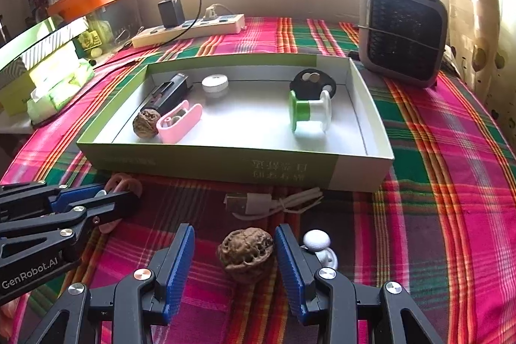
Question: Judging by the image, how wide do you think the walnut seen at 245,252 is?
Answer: around 1.1 in

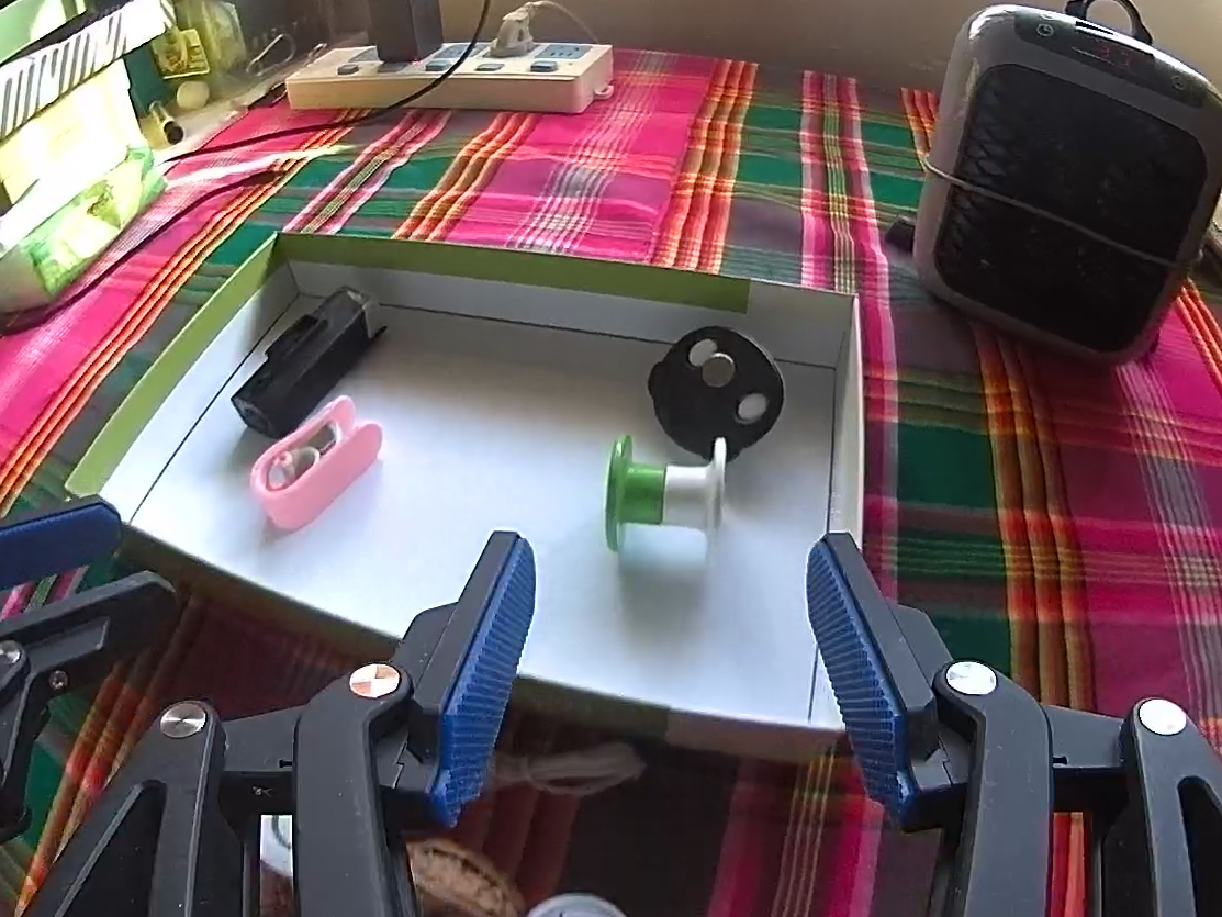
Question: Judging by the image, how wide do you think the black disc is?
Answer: around 1.6 in

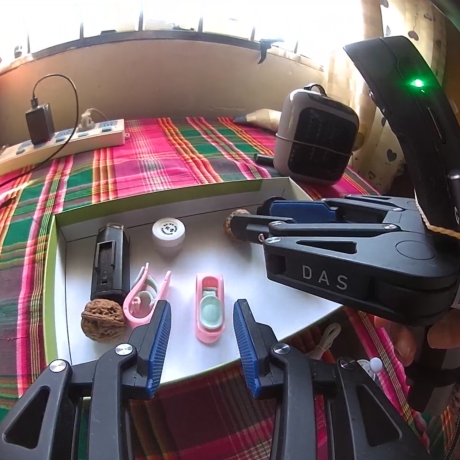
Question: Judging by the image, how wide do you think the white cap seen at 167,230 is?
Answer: around 1.0 in

